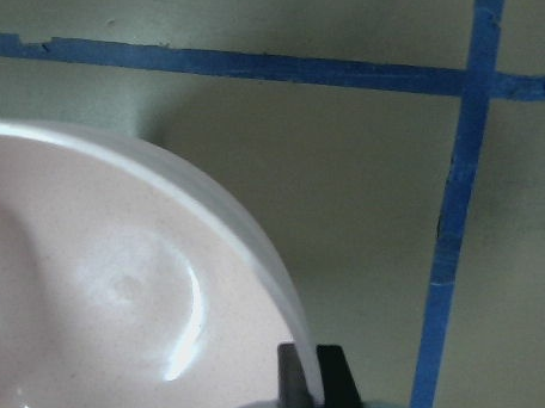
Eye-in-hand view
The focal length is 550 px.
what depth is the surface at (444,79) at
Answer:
About 20.1 cm.
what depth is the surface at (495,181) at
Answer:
About 21.0 cm.
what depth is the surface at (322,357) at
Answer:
About 15.1 cm.
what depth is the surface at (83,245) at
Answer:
About 20.8 cm.
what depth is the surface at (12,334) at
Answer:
About 21.3 cm.
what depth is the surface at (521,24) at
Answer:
About 18.9 cm.
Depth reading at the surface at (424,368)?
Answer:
About 24.6 cm.
